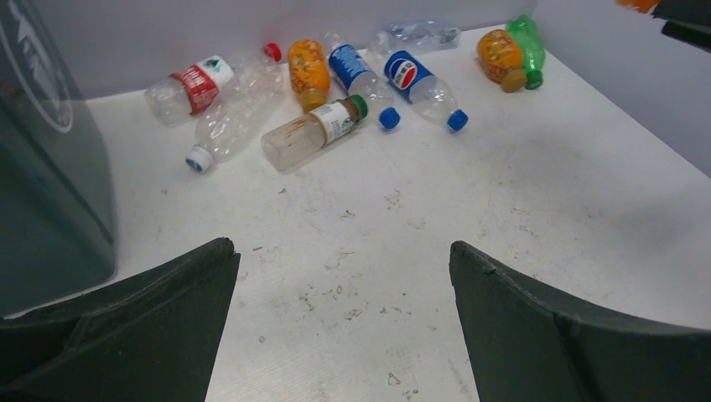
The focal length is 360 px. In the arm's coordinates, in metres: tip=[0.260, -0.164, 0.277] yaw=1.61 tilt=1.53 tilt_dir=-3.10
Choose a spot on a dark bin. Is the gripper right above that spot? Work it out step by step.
Dark bin: pixel (42, 167)
Going straight down, the gripper lands at: (320, 381)
Error right in the image: about -0.227 m
Error up in the image: about 0.109 m
Image right, in the arm's axes = (cos(yaw), sin(yaw)) = (cos(1.61), sin(1.61)) = (-0.039, 0.999)
Image up, in the arm's axes = (-sin(yaw), cos(yaw)) = (-0.999, -0.039)
Move = error right * image right + error up * image up = -0.227 * (-0.039, 0.999) + 0.109 * (-0.999, -0.039) = (-0.100, -0.231) m
Target = tip + move = (0.260, -0.164) + (-0.100, -0.231) = (0.160, -0.395) m
Distance to move = sqrt((-0.100)^2 + (-0.231)^2) = 0.252 m
Lined up (within 0.02 m)? 0.252 >= 0.02, so no
